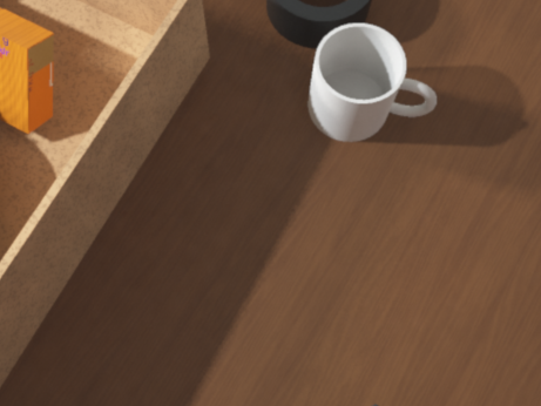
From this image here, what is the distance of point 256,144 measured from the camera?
61.1 centimetres

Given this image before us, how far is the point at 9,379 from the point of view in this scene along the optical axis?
1.766 ft

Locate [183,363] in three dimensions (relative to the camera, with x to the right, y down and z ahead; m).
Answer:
(-0.075, 0.139, 0.545)

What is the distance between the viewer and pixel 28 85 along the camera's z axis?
0.550 meters

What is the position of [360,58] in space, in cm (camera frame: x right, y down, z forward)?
(8.7, -14.0, 60.9)

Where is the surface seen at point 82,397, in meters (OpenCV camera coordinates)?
(-0.160, 0.165, 0.535)

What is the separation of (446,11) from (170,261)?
384 mm

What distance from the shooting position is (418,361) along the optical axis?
1.804 ft

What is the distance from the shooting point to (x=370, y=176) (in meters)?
0.603

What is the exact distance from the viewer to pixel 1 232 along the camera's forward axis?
57.6cm

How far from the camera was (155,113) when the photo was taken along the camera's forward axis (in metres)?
0.573

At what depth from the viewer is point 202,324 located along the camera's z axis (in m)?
0.556

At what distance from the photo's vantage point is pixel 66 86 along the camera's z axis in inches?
24.56
